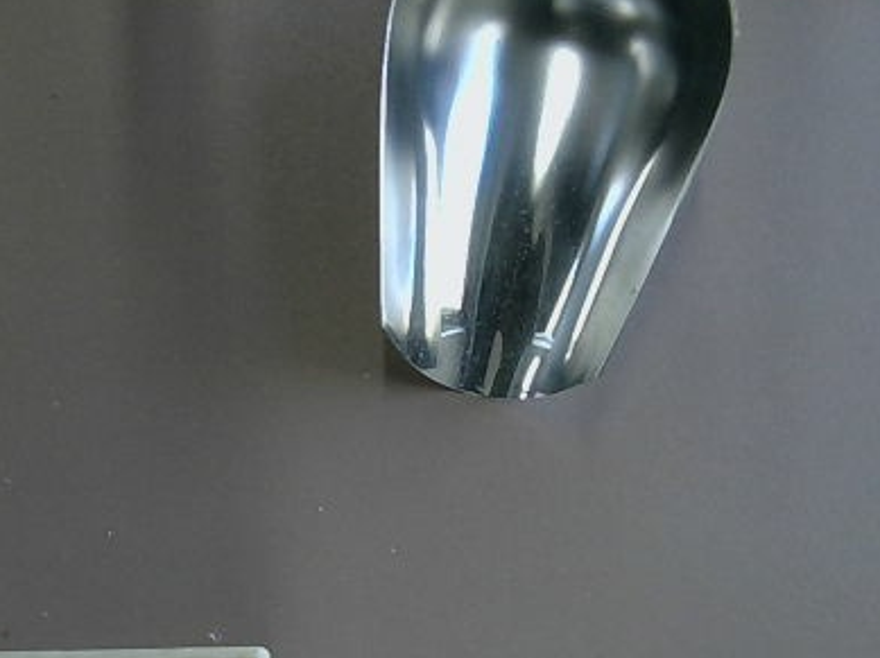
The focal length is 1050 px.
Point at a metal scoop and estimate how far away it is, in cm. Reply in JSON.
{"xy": [557, 148], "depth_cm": 31.5}
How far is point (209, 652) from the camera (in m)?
0.325
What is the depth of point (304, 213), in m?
0.334
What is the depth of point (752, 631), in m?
0.338
